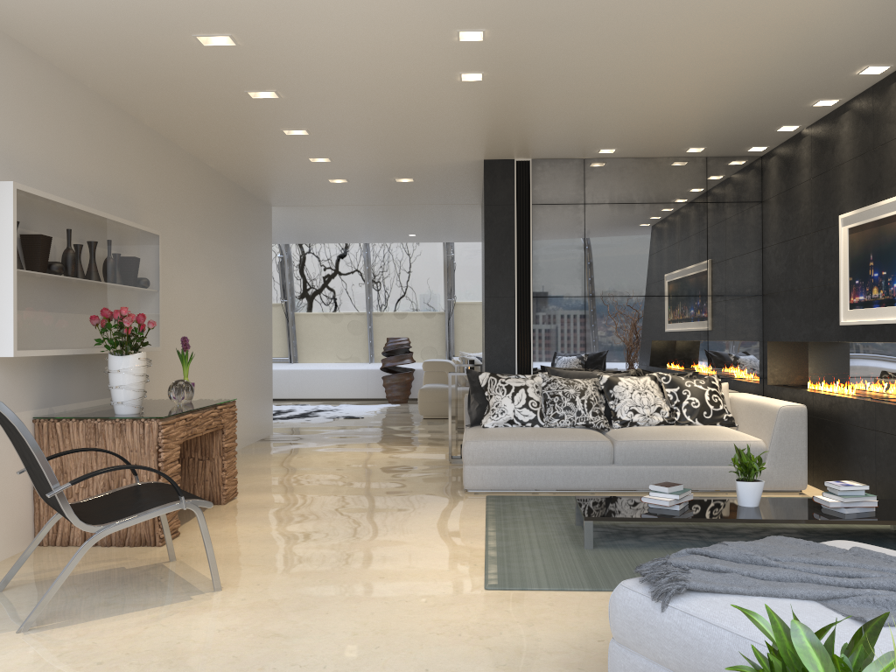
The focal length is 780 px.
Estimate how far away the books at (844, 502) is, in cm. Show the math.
Edges: (813, 499), (877, 504)
Real size ≈ 37.7 cm
Apparent size = √((877 − 813)² + (504 − 499)²) = 64 px
Depth = focal length × real size / apparent size = 780 × 37.7 / 64 = 459.5 cm
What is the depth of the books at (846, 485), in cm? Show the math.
Edges: (825, 485), (868, 485)
Real size ≈ 25.2 cm
Apparent size = 868 − 825 = 43 px
Depth = focal length × real size / apparent size = 780 × 25.2 / 43 = 457.1 cm
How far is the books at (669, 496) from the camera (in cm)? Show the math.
Edges: (642, 496), (688, 502)
Real size ≈ 27.7 cm
Apparent size = √((688 − 642)² + (502 − 496)²) = 46 px
Depth = focal length × real size / apparent size = 780 × 27.7 / 46 = 469.7 cm
